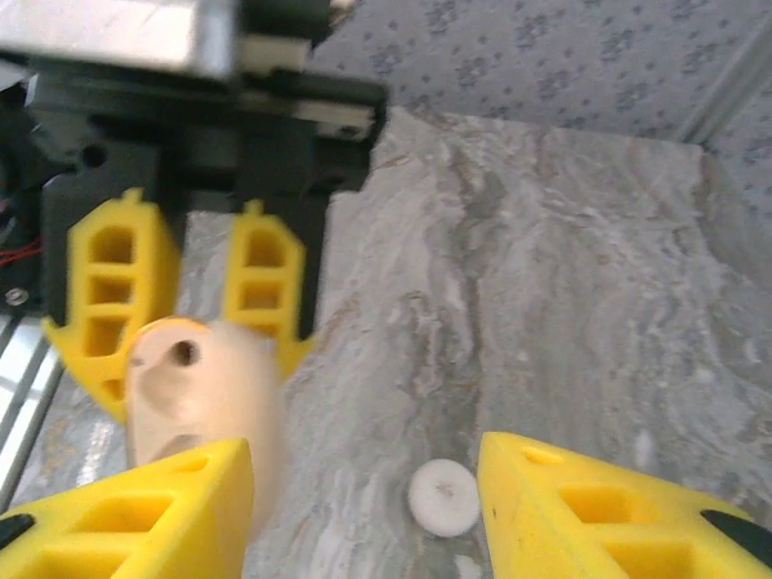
[request] Which direction, left or right, do you sweep the round white disc to get it closer to the gripper, as the camera sees it?
[reply] Left
[request] Is nudging the round white disc to the left in the camera frame the way to close the gap between it and the gripper?
[reply] Yes
